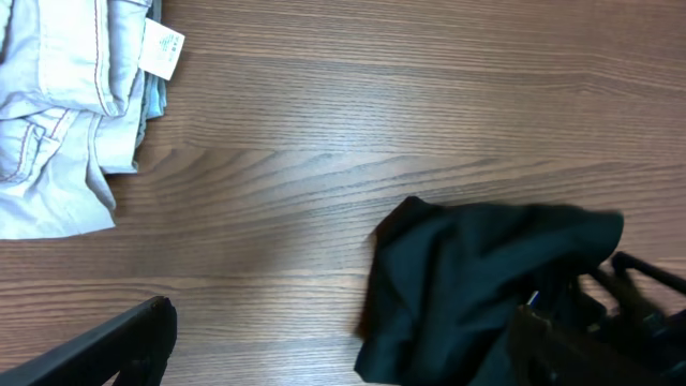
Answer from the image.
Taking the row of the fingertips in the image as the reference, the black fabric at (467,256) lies above it.
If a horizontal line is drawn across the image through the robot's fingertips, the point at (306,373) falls below it.
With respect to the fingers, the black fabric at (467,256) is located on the right.
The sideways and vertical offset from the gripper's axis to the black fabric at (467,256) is 5in to the right and 5in down.
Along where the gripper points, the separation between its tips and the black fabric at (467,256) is 8in.
